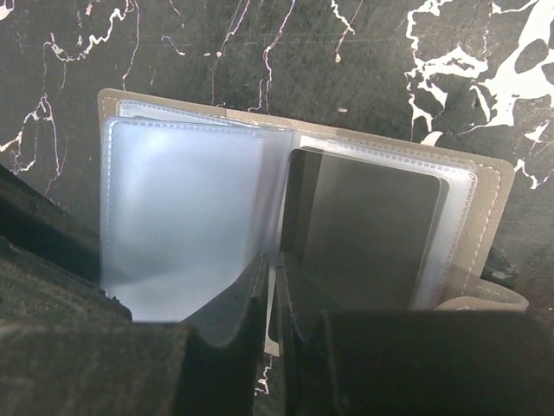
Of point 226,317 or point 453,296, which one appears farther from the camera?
point 453,296

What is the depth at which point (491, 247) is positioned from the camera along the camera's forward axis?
0.411 ft

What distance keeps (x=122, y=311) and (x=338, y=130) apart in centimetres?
9.2

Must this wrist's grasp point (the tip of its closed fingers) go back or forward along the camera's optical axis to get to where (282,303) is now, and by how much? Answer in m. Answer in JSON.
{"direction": "back", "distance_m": 0.057}

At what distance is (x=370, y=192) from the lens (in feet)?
0.431

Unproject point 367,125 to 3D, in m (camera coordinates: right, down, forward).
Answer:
(0.032, -0.029, 0.132)

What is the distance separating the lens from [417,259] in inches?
5.14

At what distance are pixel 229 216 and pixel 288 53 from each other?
0.210 feet

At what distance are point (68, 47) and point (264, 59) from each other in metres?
0.102

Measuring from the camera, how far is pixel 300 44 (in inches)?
5.30

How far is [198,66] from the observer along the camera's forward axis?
152 millimetres

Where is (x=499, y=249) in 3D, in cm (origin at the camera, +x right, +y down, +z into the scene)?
(7.5, 1.4, 12.5)

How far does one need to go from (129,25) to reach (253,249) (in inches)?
4.31

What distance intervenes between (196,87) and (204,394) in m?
0.141

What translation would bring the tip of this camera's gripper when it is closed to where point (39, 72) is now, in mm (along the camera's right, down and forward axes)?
(-117, -89, 38)

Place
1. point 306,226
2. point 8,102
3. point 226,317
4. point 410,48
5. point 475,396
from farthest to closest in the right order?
point 8,102, point 306,226, point 410,48, point 226,317, point 475,396

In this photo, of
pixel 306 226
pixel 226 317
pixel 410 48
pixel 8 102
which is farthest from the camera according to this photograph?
pixel 8 102

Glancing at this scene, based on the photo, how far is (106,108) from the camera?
0.577 feet

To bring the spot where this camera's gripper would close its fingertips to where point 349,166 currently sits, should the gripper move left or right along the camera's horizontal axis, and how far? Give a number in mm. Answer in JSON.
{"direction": "right", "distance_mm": 27}

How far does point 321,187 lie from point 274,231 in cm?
2.7

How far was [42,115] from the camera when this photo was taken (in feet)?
0.635

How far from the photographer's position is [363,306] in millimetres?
141

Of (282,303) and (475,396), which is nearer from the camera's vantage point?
(475,396)

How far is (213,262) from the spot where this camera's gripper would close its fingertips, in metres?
0.024

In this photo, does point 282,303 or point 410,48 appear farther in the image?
point 410,48

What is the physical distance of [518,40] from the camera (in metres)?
0.110

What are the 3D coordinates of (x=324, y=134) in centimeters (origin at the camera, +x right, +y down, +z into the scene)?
(1.7, -2.7, 13.8)
